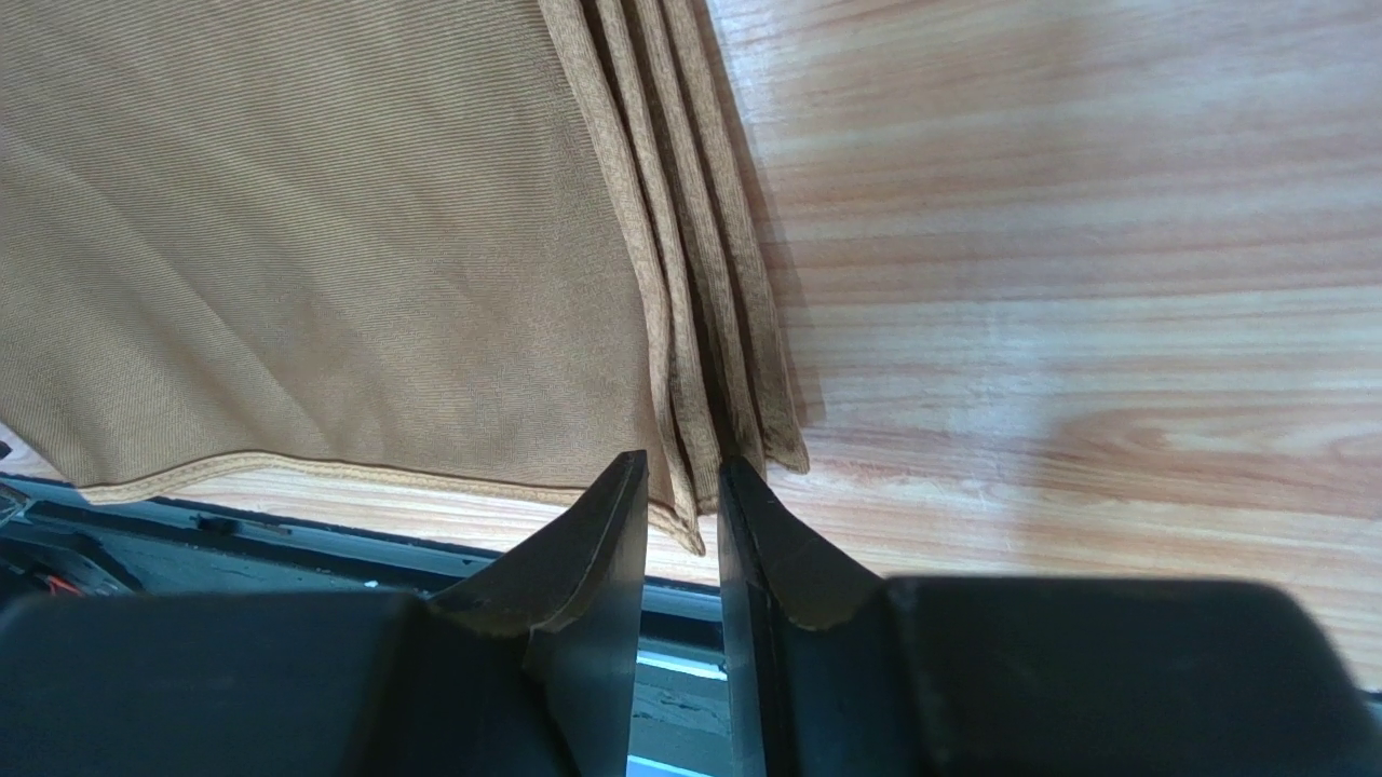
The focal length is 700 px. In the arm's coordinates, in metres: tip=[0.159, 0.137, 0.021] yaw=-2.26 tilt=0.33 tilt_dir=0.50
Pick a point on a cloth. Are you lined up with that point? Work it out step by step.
Cloth: at (381, 257)
Where the gripper would land: (689, 443)
Offset right in the image ≈ -0.072 m
Offset up in the image ≈ 0.033 m
Image right, in the arm's axes = (cos(yaw), sin(yaw)) = (cos(-2.26), sin(-2.26)) = (-0.636, -0.772)
Image up, in the arm's axes = (-sin(yaw), cos(yaw)) = (0.772, -0.636)
Move = offset right × image right + offset up × image up = -0.072 × (-0.636, -0.772) + 0.033 × (0.772, -0.636) = (0.071, 0.035) m
New position = tip + move = (0.159, 0.137) + (0.071, 0.035) = (0.230, 0.172) m
Length of the move = √(0.071² + 0.035²) = 0.079 m
Lined up (within 0.02 m)? 0.079 ≥ 0.02, so no
